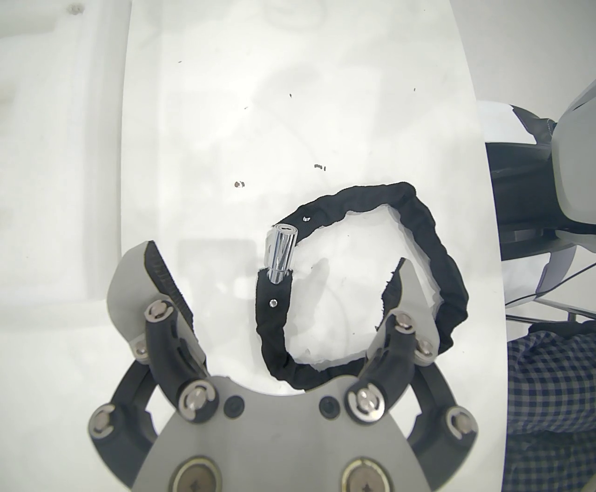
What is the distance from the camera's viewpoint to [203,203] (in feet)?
0.672

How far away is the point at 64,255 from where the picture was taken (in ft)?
0.497

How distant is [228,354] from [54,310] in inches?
6.22

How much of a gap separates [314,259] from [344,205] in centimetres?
5.8

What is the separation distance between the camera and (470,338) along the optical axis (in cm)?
23.6

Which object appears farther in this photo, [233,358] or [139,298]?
[233,358]

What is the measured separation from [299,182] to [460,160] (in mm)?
191

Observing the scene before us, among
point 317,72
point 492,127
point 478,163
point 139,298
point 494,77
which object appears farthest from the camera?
point 494,77

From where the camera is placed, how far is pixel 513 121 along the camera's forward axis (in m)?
0.573

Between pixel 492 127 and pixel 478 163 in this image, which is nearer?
pixel 478 163

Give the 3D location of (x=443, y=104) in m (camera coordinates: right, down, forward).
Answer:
(0.184, -0.168, 0.244)

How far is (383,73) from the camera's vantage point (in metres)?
0.235

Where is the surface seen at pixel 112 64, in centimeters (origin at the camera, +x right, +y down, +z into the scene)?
(-15.3, -16.3, 18.0)

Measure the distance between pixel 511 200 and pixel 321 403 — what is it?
787 millimetres

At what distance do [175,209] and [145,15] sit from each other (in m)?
0.205

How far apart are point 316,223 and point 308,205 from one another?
0.020 meters

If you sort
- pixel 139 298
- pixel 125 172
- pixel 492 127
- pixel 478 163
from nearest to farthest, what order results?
pixel 139 298 → pixel 125 172 → pixel 478 163 → pixel 492 127

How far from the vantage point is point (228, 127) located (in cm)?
21.0

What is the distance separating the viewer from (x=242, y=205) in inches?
8.26

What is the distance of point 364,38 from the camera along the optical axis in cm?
23.3

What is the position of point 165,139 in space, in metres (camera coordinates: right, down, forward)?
(-0.111, -0.103, 0.202)

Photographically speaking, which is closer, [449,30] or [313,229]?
[313,229]

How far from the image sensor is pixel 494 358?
24.0 centimetres
